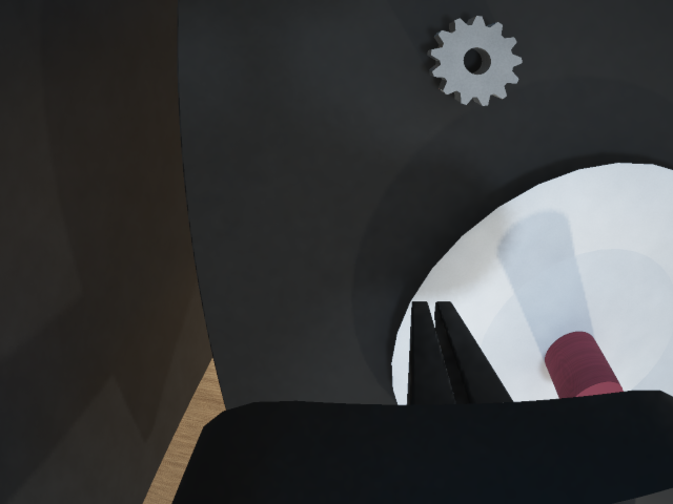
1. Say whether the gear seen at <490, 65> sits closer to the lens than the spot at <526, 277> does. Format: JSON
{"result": true}
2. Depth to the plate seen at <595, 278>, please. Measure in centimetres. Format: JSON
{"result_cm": 21.1}
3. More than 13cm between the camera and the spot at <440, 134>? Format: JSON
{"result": true}
